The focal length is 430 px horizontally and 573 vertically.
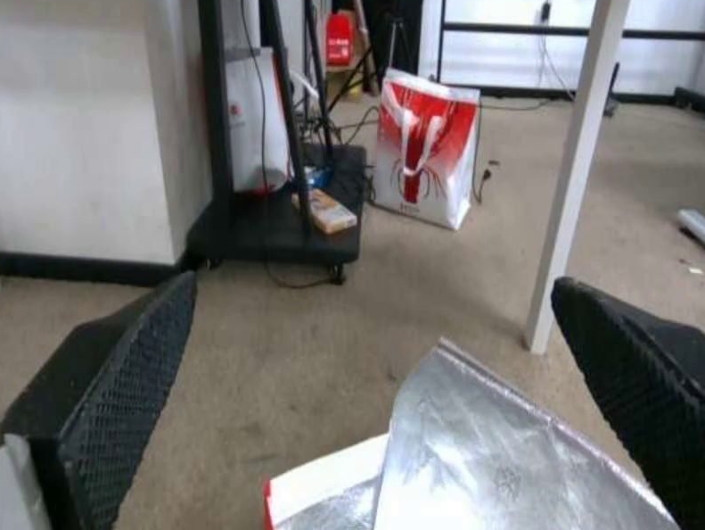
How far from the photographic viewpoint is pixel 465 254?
1.188 meters

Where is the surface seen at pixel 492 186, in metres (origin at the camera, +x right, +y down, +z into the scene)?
(0.506, -0.214, 1.591)

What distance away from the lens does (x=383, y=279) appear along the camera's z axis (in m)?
1.071

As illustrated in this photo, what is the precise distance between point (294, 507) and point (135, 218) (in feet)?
2.722

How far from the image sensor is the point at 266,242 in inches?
40.26

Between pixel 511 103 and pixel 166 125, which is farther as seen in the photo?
pixel 511 103

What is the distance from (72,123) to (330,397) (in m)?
0.680

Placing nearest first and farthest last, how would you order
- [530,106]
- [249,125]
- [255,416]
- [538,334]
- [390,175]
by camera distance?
1. [255,416]
2. [538,334]
3. [249,125]
4. [390,175]
5. [530,106]

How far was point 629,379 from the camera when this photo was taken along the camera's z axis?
94mm

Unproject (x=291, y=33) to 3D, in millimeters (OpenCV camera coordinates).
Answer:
(-213, -605, 1499)

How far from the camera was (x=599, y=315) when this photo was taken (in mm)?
105

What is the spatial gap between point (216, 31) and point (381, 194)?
2.042ft

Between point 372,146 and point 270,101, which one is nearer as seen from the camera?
point 270,101

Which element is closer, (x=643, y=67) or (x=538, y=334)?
(x=538, y=334)

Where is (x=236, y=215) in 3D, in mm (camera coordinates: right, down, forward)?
(-302, -96, 1111)

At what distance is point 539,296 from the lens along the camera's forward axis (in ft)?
2.769

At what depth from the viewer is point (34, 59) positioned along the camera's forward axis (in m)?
0.825

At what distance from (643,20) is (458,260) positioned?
2311 mm

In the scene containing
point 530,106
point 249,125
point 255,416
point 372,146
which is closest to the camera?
point 255,416

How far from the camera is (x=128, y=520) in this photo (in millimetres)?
575

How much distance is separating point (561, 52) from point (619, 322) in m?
3.017

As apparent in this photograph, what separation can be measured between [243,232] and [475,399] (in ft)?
2.630

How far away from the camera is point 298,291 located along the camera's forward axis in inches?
40.03
